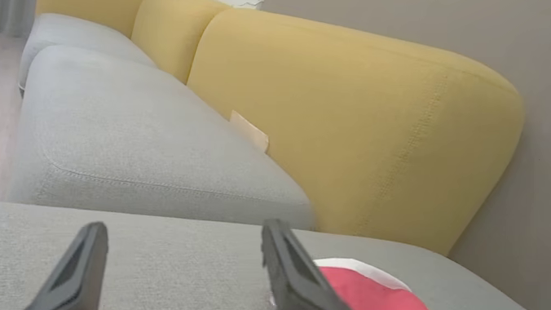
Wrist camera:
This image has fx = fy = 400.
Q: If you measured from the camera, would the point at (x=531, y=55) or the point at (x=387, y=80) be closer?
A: The point at (x=387, y=80)
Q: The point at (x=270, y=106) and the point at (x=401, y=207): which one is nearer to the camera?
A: The point at (x=401, y=207)
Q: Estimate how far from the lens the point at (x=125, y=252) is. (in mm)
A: 342 mm
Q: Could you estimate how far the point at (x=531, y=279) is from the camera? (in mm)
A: 863 mm
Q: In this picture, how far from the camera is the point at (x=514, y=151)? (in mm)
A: 936 mm
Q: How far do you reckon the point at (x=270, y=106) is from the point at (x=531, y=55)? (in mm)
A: 562 mm
